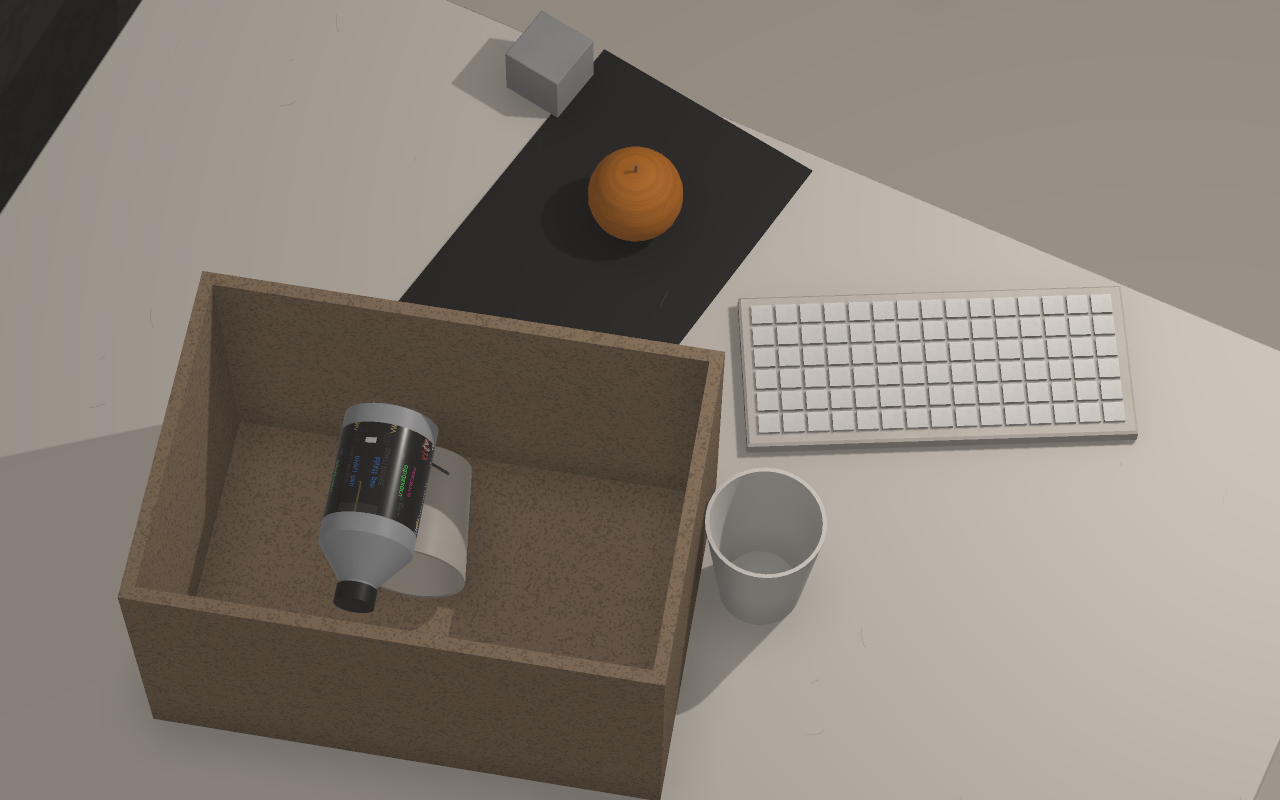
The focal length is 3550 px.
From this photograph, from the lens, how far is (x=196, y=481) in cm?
259.8

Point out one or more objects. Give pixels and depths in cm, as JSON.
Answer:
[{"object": "bottle", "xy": [375, 499], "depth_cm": 254.1}, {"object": "cup", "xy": [764, 542], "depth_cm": 267.8}]

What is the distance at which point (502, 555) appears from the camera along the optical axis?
2687 millimetres

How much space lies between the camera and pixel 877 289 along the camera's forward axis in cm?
279.9

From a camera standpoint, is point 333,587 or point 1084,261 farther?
point 1084,261

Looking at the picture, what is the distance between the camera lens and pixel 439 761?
8.545ft

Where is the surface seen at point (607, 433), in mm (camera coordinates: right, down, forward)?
(-24, 25, 2647)

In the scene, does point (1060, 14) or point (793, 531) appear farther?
point (1060, 14)

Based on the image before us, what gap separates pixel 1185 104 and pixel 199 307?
4.981 feet

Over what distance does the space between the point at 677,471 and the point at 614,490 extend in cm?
5.8

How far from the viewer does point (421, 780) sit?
260.6 centimetres

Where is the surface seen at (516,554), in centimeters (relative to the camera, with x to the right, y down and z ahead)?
(-9.3, 11.7, 268.7)

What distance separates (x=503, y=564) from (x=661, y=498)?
13.2cm

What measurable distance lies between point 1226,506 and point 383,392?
649mm

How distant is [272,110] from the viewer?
2868 mm

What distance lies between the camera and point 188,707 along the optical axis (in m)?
2.594

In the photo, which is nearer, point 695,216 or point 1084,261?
point 695,216

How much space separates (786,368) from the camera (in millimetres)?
2750
